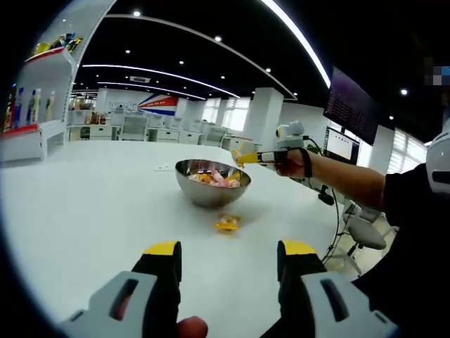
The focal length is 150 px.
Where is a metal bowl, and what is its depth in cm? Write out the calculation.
Position in the image: (208, 196)
Opposite edges: (176, 178), (245, 191)
Size in pixels = √((245 - 176)² + (191 - 178)²) = 70 px
Actual size ≈ 15.9 cm
Depth = focal length · actual size / size in pixels = 150 · 15.9 / 70 = 34.1 cm
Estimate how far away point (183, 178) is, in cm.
31.0
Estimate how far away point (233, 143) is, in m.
3.196
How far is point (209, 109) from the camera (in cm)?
601.9
